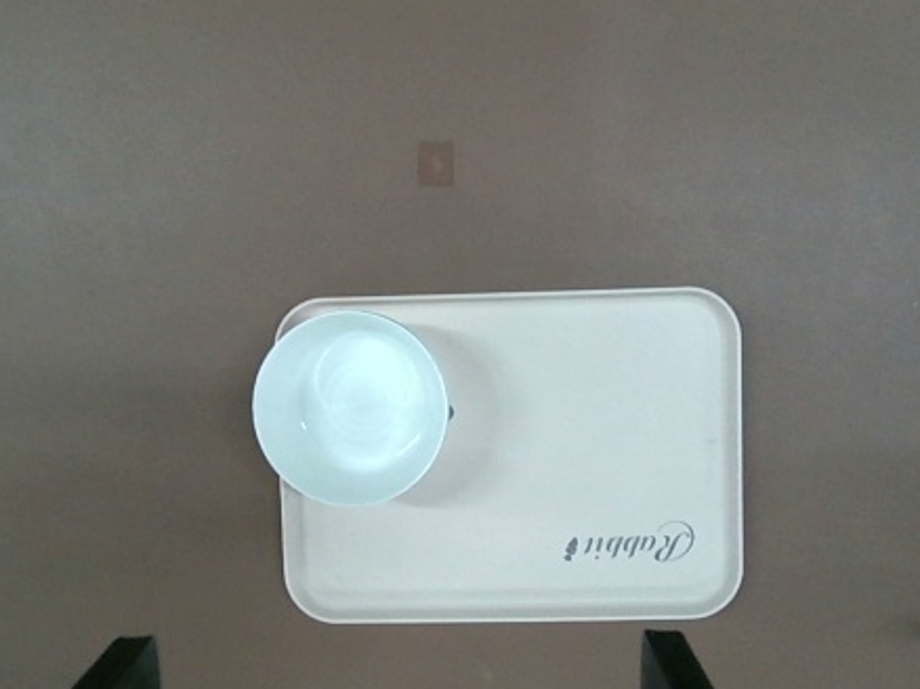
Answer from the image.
(1) Tell me whether the white bowl seen at (349, 389) is left or right of the end effector.
Solution: left
(2) What is the remaining forward travel for the fingers to reach the white bowl seen at (349, 389), in millimeters? No need to be exact. Digits only.
Solution: 368
